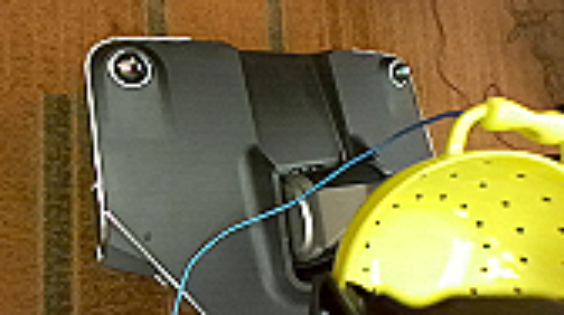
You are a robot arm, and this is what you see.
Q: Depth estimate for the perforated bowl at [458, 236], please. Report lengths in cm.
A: 14.9 cm
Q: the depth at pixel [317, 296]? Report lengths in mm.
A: 142 mm
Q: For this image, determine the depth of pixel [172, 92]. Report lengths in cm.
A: 44.9 cm
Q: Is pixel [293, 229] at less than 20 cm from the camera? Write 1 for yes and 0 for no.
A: 0
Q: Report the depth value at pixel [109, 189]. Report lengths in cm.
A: 39.1 cm
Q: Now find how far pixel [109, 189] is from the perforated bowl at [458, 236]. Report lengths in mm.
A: 392 mm
